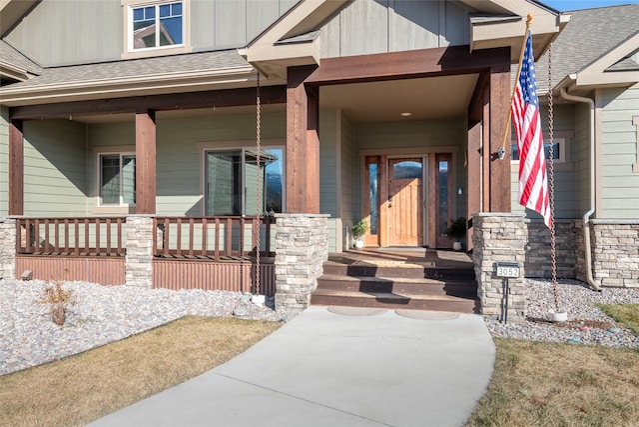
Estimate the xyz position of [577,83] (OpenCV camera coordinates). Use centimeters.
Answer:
(393, -198, 637)

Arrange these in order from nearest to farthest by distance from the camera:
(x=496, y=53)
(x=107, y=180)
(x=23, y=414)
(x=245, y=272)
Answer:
(x=23, y=414) < (x=496, y=53) < (x=245, y=272) < (x=107, y=180)

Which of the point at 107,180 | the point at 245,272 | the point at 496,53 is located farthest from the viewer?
the point at 107,180

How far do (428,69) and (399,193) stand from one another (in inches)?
171

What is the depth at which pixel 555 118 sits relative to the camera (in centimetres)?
737

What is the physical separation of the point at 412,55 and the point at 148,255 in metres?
5.05

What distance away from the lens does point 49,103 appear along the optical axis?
7.50 metres

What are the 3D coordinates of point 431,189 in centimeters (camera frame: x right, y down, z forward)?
(243, -52, 905)

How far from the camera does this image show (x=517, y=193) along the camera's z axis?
735 cm

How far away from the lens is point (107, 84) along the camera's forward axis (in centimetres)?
688

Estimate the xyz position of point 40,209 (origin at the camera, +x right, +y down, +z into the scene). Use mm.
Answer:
(-5661, -81, 8492)

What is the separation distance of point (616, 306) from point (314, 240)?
4.05 m

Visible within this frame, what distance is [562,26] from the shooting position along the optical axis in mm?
4574

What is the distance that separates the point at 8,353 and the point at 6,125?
5519mm

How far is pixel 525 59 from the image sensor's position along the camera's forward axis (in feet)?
14.7

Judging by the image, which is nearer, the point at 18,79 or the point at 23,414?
the point at 23,414

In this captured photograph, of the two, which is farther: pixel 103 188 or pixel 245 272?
pixel 103 188

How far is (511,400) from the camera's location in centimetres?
282

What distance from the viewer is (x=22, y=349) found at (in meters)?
4.00

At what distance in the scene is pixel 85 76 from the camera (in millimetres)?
7430

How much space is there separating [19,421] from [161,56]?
23.3 feet

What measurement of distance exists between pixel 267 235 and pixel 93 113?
392 centimetres
